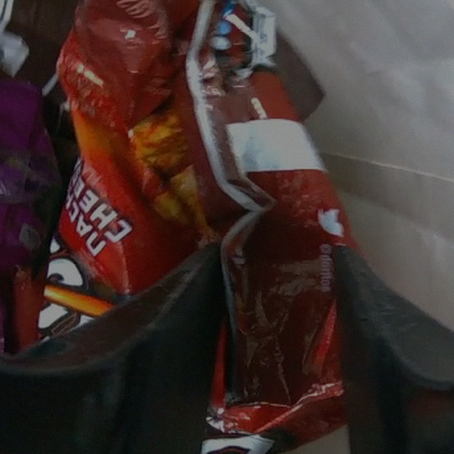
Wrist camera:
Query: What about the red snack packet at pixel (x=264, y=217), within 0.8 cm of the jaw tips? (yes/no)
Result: no
